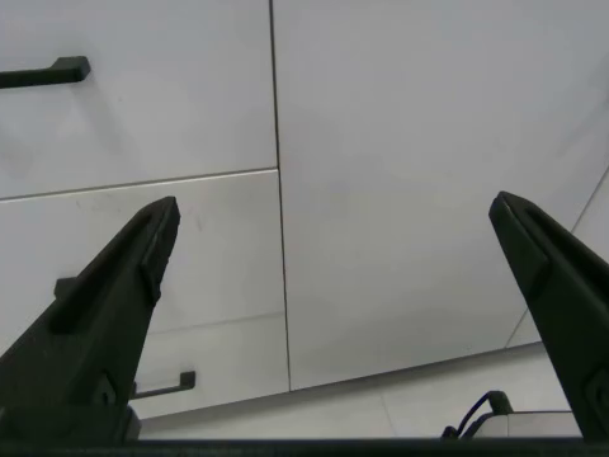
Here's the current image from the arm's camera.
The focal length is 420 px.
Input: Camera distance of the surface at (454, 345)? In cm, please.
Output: about 68.9 centimeters
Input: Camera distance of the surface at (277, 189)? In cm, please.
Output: about 41.0 centimeters
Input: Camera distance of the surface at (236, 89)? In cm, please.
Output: about 34.1 centimeters
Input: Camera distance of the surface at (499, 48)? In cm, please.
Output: about 36.3 centimeters
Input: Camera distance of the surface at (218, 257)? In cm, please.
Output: about 45.2 centimeters
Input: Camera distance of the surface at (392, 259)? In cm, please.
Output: about 51.1 centimeters
